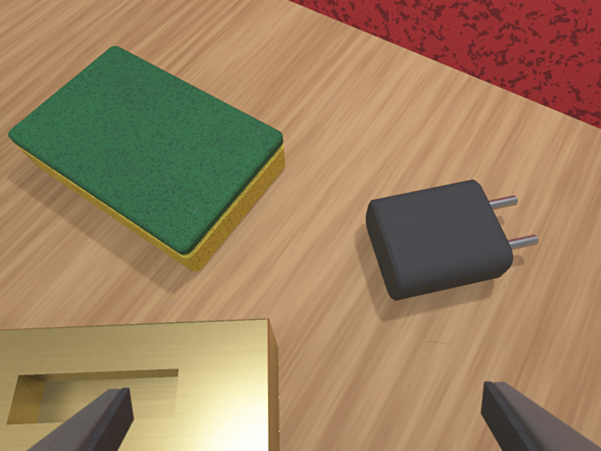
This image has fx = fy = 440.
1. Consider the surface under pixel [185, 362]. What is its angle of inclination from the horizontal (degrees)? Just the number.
0
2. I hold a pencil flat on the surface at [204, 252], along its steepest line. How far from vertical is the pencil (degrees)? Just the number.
0
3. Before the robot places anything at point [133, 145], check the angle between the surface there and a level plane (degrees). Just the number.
0
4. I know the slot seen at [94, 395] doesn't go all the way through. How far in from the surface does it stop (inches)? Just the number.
0.6
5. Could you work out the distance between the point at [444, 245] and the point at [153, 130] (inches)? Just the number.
5.1
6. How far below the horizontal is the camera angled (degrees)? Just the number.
63
